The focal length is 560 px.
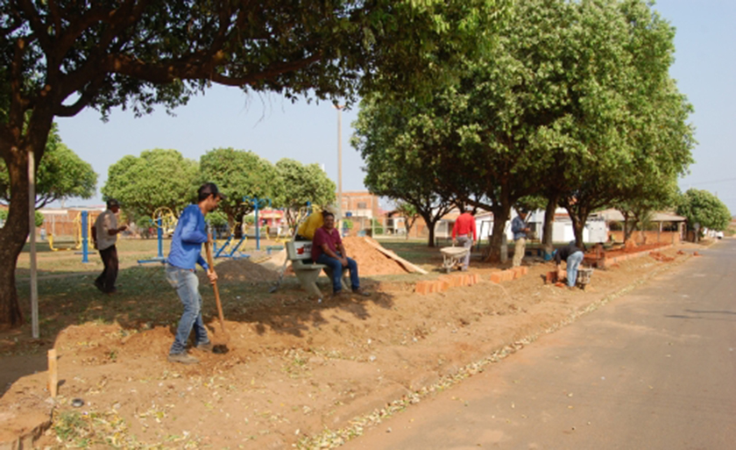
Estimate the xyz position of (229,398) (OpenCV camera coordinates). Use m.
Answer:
(-1.24, 1.55, 4.99)

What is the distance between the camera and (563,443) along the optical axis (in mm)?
4547

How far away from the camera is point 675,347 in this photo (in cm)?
793

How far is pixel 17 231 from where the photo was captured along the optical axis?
21.3 feet

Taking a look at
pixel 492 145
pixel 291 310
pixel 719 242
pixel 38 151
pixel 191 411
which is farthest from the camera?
pixel 719 242

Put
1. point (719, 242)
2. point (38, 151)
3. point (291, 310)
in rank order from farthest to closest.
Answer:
point (719, 242) → point (291, 310) → point (38, 151)

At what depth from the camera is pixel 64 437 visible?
3.96m

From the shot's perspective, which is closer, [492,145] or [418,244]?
[492,145]

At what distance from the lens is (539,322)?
381 inches

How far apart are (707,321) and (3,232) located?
435 inches

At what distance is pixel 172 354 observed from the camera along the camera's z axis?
5586 mm

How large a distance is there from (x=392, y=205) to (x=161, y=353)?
59426mm

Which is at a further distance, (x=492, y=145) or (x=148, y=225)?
(x=148, y=225)

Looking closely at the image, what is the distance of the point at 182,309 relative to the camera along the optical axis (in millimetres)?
7836

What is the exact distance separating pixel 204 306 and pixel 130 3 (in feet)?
14.0

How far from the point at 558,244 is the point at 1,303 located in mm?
48200

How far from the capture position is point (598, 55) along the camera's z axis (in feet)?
46.6

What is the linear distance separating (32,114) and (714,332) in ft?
33.9

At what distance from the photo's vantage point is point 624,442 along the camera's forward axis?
4.56 m

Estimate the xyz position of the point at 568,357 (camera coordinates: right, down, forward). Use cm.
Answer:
(266, 176, 742)

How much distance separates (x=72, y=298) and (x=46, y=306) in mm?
827

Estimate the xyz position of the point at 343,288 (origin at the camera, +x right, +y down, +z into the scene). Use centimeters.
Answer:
(-44, 112, 988)

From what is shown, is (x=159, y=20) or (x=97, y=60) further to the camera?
(x=159, y=20)
